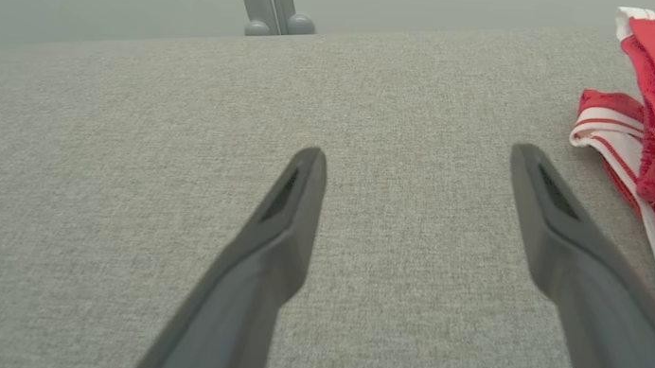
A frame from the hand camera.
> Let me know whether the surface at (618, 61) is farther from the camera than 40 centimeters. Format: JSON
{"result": false}
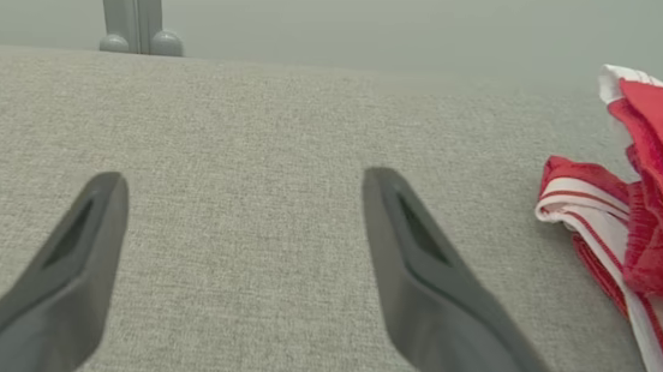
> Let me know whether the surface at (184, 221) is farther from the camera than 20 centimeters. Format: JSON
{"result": true}
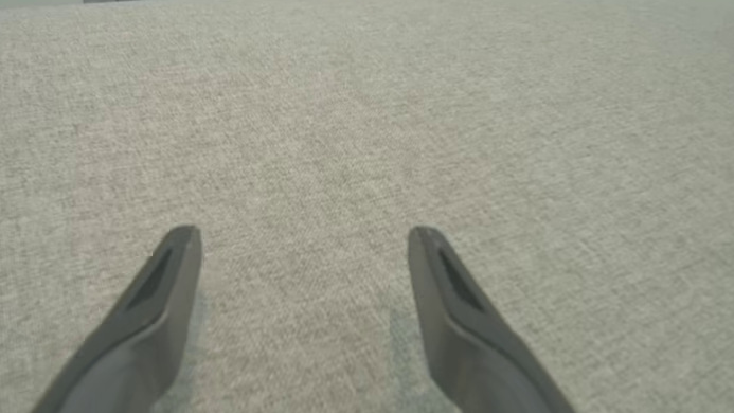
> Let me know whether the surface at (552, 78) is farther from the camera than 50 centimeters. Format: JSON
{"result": false}
